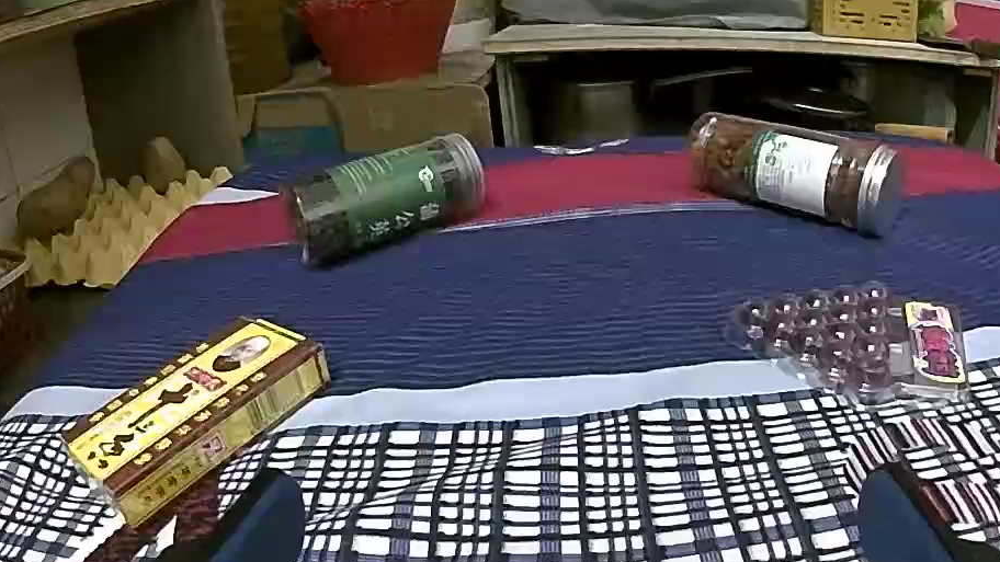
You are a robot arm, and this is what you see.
If the robot turns its camera a little to the left, does the blister tray at x=852, y=335 move toward the middle of the view?
No.
Once the picture is given a quarter turn to the left, is the brown jar at x=790, y=171 positioned lower or higher than the green jar at x=387, y=196?
Higher.
After rotating the image a quarter turn to the left, would the brown jar at x=790, y=171 sit below or above the green jar at x=387, y=196?
Above.
